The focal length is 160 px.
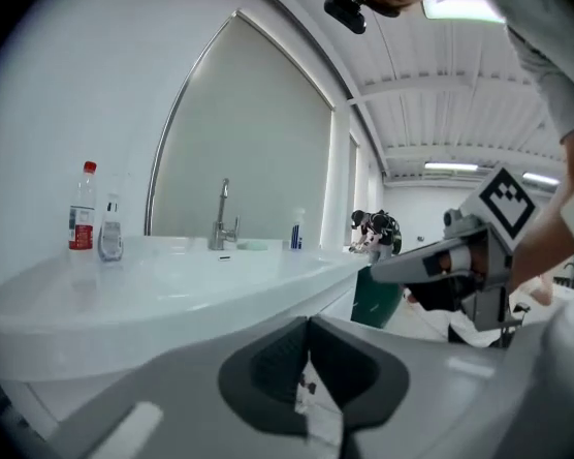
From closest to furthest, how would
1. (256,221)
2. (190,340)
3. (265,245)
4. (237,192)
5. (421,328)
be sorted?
(190,340) < (265,245) < (237,192) < (256,221) < (421,328)

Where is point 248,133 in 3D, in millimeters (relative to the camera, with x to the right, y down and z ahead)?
(-257, -615, 922)

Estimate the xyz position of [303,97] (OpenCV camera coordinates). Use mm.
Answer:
(127, -1298, 1282)

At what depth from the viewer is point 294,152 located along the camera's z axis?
1266 millimetres

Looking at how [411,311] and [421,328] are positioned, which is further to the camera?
[411,311]

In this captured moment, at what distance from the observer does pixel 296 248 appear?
850mm

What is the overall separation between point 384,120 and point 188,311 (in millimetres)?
3319

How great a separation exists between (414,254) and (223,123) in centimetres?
104.8

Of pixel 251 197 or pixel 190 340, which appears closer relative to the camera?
pixel 190 340

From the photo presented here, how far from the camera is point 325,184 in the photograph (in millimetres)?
1726

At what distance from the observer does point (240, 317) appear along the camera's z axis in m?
0.17

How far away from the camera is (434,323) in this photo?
1.18 metres

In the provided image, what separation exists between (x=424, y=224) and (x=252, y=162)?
464.0 centimetres

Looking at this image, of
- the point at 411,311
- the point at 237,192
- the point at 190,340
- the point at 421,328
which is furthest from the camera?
the point at 411,311

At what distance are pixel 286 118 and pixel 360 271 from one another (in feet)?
4.53

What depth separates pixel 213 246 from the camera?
0.58 metres

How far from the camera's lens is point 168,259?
0.41 meters

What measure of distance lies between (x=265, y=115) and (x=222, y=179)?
596 mm

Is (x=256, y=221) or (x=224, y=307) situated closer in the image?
(x=224, y=307)

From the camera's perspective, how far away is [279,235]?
1.22m

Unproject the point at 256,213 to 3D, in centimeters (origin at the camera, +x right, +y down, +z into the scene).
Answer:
(-20.4, -10.8, 104.2)

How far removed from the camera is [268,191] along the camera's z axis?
3.627 feet

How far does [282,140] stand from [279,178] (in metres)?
0.32
